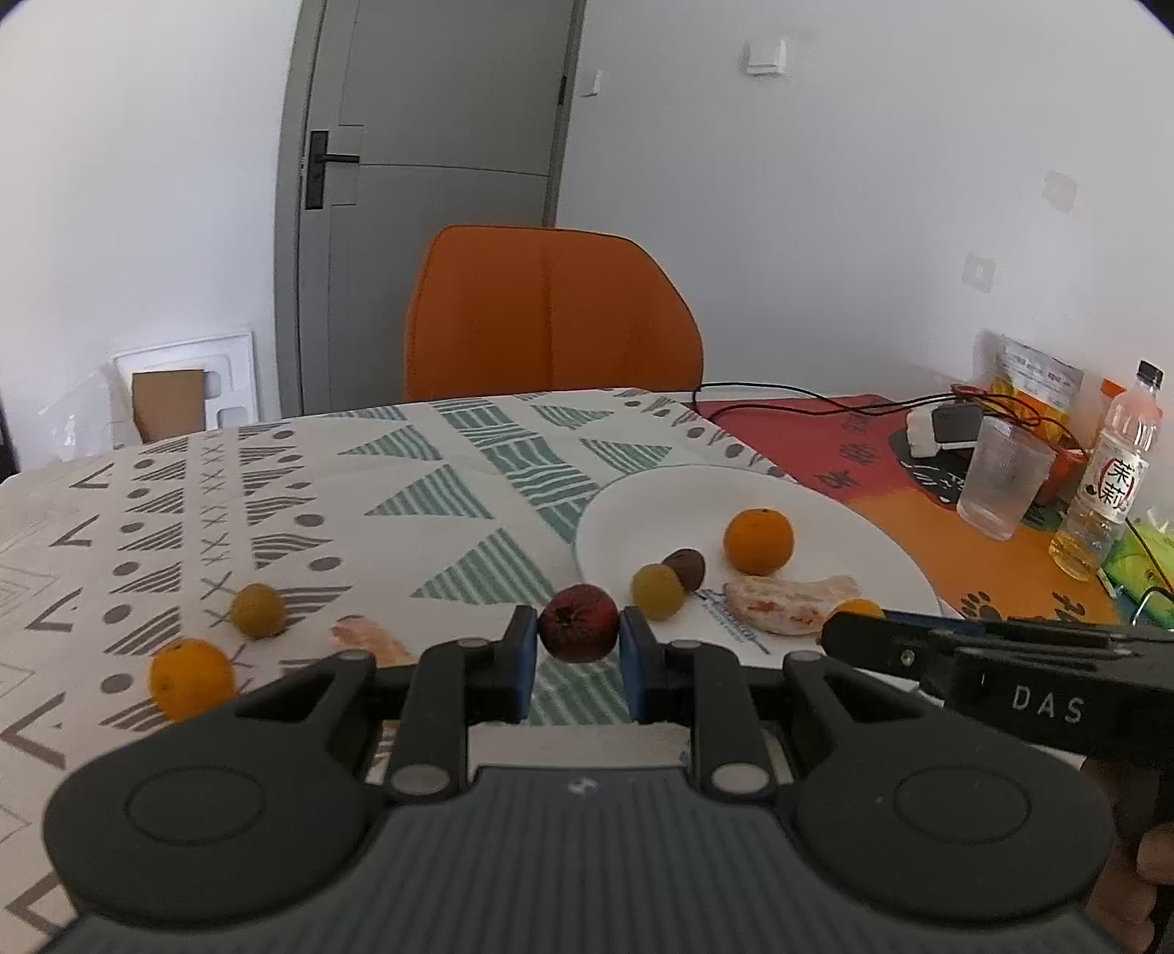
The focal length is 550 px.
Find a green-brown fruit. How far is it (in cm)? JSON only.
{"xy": [257, 610], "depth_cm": 21.6}
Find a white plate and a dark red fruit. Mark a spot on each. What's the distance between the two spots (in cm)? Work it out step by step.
White plate: at (632, 514), depth: about 31.3 cm
Dark red fruit: at (578, 622), depth: about 13.8 cm
Offset across the image: about 3.6 cm
Depth offset = 31.3 - 13.8 = 17.5 cm
Straight-line distance = sqrt(offset across the image^2 + depth offset^2) = sqrt(3.6^2 + 17.5^2) = 17.9 cm
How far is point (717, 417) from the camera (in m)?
0.577
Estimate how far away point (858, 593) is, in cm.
27.9
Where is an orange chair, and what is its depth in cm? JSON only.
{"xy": [547, 312], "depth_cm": 79.6}
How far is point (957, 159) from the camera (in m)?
0.585
